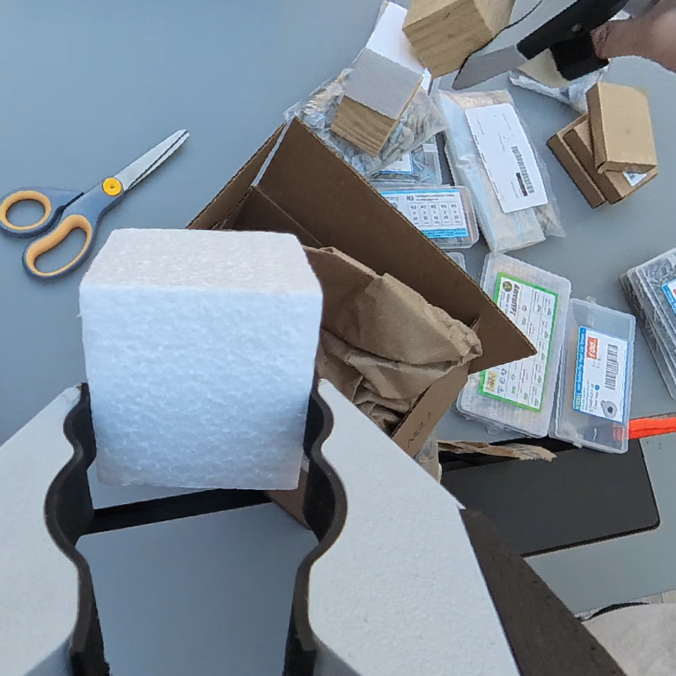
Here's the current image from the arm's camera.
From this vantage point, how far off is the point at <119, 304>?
Maybe 4.4 inches.
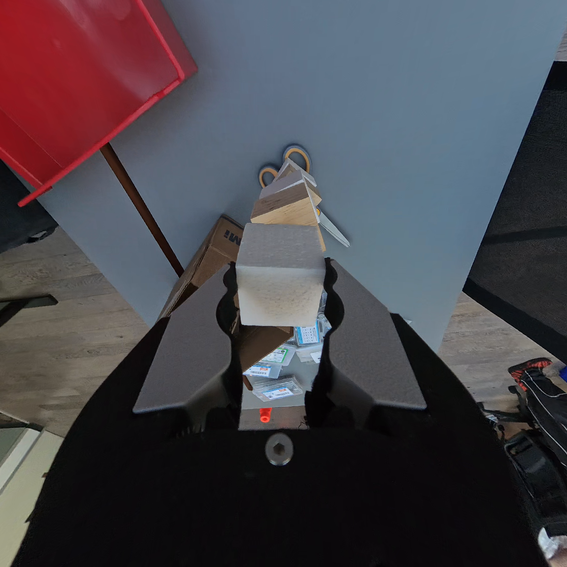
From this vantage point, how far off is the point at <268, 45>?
Maybe 10.9 inches.
